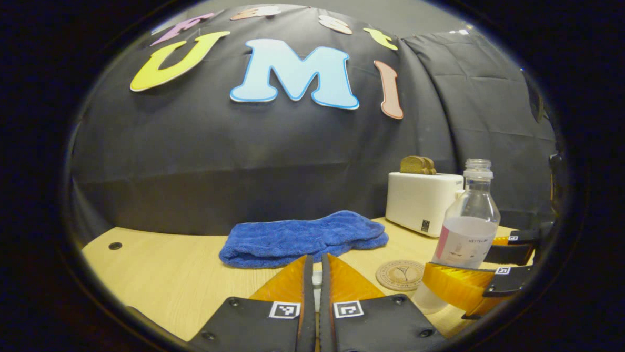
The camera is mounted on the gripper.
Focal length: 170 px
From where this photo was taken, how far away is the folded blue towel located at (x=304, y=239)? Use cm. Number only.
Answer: 31.5
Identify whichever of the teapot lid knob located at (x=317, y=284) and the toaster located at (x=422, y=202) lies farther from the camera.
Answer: toaster
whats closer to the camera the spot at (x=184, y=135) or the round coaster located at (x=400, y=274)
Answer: round coaster located at (x=400, y=274)
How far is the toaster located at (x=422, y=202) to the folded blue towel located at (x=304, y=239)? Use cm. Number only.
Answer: 29.8
